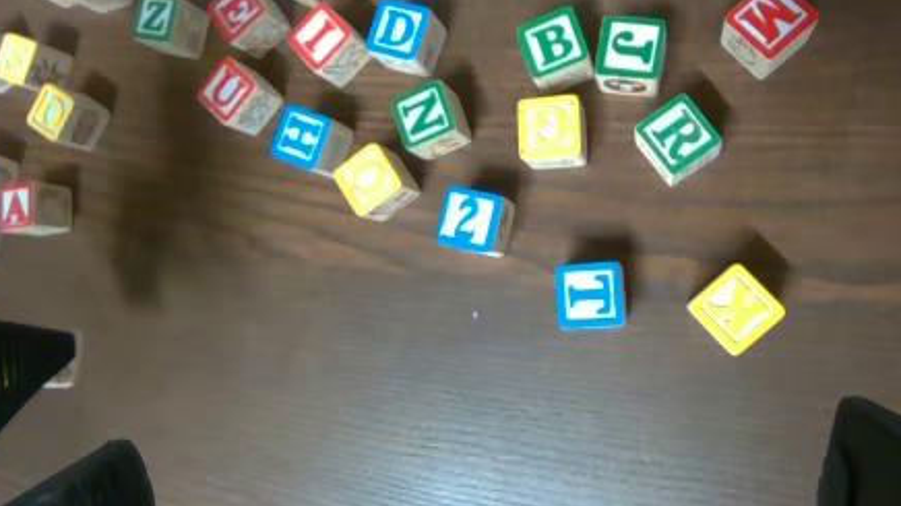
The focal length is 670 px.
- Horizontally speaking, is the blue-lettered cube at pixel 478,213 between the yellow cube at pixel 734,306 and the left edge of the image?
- Yes
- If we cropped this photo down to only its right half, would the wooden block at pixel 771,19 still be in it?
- Yes
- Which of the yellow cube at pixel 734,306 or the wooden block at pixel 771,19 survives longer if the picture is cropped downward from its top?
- The yellow cube
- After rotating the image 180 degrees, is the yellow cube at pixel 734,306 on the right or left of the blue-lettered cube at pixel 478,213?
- Left
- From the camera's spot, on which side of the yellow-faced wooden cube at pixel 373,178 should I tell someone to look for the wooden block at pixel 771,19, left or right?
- Right
